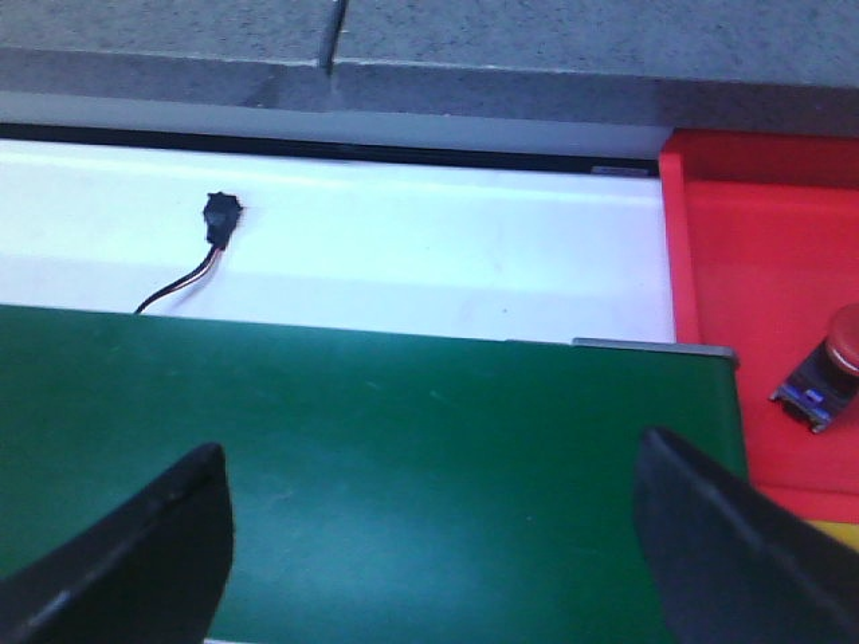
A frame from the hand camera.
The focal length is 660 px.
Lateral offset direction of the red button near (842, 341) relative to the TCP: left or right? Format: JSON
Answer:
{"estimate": "right"}
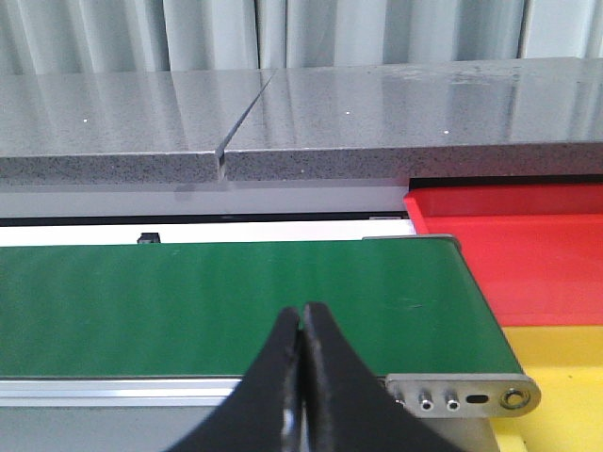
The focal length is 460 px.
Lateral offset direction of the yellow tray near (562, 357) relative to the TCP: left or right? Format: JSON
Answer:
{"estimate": "right"}
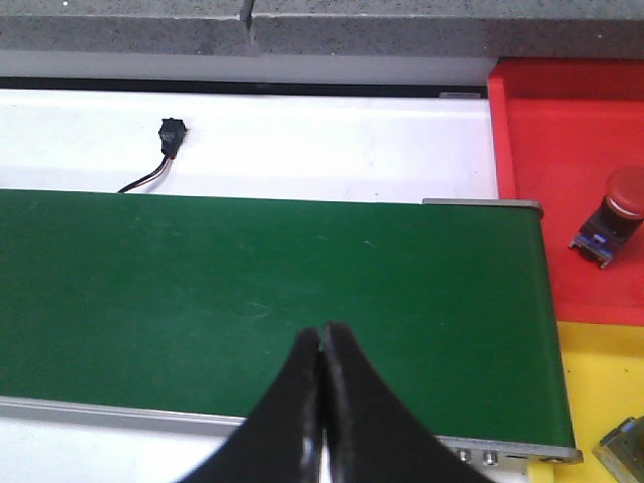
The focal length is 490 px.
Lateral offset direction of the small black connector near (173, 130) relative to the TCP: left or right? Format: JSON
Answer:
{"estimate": "left"}
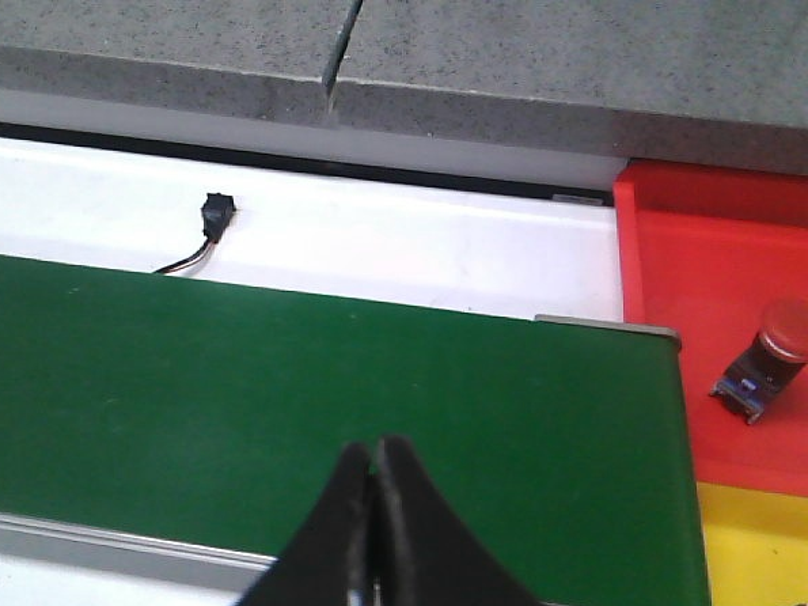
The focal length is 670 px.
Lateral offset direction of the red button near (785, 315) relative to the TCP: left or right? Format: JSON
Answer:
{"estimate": "right"}
